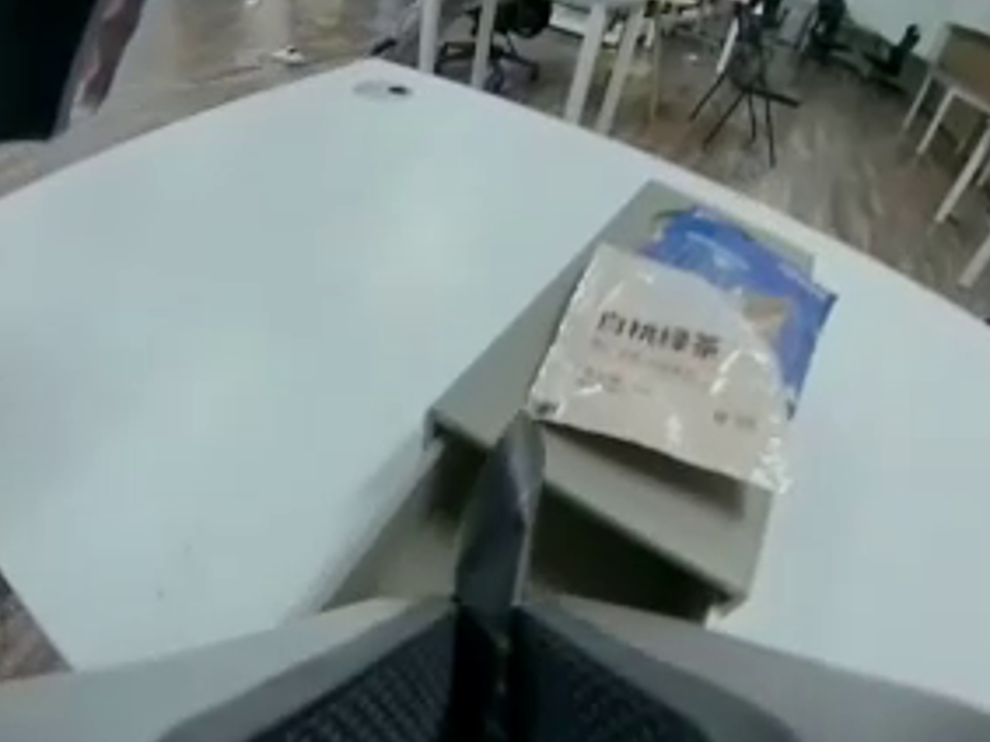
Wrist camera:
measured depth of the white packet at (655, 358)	18.2 centimetres
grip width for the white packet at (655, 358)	8.6 centimetres
